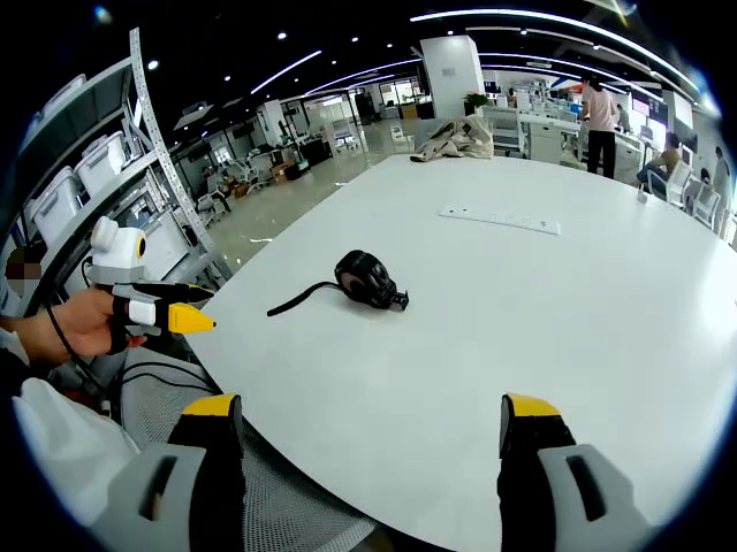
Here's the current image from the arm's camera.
**Question:** Can you see whether point [288, 188] or point [220, 235] is farther from the camera?
**Answer:** point [288, 188]

**Question:** Is point [496, 332] or point [235, 305] the nearer one?
**Answer:** point [496, 332]

**Question:** Say which is nearer to the lens: point [250, 269] or point [249, 201].
**Answer:** point [250, 269]

**Question:** Can you tell how far point [324, 220] is from the camera, in cm? Leave out the unit.
**Answer:** 69.0

